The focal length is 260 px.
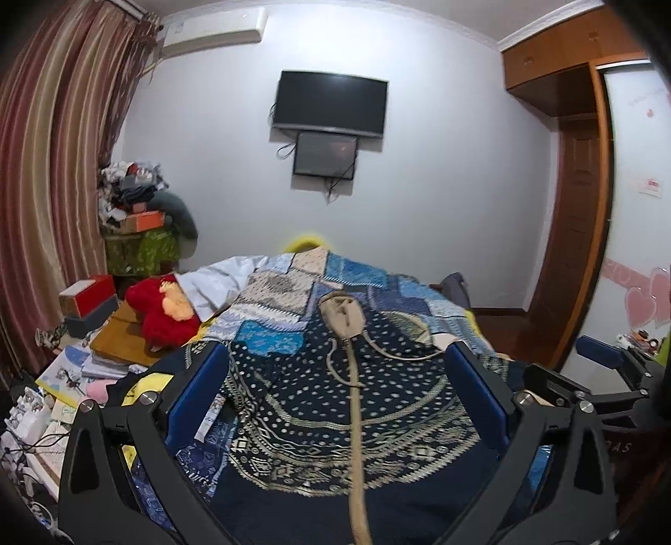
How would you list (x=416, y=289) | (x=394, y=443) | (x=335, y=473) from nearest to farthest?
1. (x=335, y=473)
2. (x=394, y=443)
3. (x=416, y=289)

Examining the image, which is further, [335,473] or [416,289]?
[416,289]

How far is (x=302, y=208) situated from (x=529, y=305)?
7.685ft

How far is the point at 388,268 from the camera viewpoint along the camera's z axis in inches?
75.22

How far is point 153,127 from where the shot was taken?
4.680 feet

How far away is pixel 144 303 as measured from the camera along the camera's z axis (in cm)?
56.5

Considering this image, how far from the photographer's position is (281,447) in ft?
1.155

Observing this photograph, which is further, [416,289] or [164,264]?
[164,264]

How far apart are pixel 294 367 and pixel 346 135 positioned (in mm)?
1497

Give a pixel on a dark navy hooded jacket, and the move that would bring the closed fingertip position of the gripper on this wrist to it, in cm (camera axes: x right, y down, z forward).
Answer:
(336,398), offset (0.1, 21.4, 32.4)

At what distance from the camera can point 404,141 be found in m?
1.623

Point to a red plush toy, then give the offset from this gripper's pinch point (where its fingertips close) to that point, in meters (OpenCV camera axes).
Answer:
(164, 310), offset (-0.468, 0.076, 0.453)

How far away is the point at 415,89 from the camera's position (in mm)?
1492

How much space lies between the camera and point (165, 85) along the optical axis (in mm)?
1325

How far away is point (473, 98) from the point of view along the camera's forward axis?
150.9 centimetres

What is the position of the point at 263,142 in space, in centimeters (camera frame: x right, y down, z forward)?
(-49.6, -88.3, 157.5)

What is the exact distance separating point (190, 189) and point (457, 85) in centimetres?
221.3

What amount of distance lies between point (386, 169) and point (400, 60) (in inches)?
36.04

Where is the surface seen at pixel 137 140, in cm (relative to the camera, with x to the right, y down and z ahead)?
(-162.5, -106.1, 143.5)
